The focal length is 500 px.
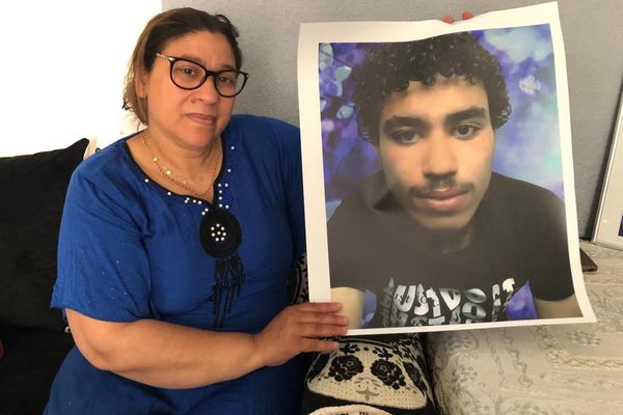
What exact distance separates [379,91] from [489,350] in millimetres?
483

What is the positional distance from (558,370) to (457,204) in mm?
318

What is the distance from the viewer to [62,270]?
86 cm

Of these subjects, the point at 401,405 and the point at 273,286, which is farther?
the point at 273,286

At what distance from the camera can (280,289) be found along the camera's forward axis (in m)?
1.05

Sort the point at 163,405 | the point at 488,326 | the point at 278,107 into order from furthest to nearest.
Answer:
the point at 278,107, the point at 163,405, the point at 488,326

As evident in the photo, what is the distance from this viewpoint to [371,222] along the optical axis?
823 mm

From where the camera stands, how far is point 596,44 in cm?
116

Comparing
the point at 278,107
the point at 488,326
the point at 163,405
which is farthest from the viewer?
the point at 278,107

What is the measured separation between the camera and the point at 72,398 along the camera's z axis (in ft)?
3.05

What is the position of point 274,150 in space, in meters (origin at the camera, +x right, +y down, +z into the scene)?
(-0.08, -0.12, 1.05)

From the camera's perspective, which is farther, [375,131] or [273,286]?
[273,286]

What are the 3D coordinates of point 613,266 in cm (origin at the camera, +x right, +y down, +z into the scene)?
(70, 14, 115)

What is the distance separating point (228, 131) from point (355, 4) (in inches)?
17.9

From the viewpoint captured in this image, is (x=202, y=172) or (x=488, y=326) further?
(x=202, y=172)

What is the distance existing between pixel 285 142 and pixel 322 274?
365 millimetres

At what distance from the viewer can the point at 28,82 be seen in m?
1.46

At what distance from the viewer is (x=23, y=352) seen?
51.8 inches

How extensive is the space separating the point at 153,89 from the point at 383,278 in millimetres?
525

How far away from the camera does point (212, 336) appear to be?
0.89 meters

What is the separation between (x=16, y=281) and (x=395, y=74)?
1137 millimetres

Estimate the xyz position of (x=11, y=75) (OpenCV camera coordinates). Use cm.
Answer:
(-88, -39, 146)

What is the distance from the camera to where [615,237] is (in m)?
1.22
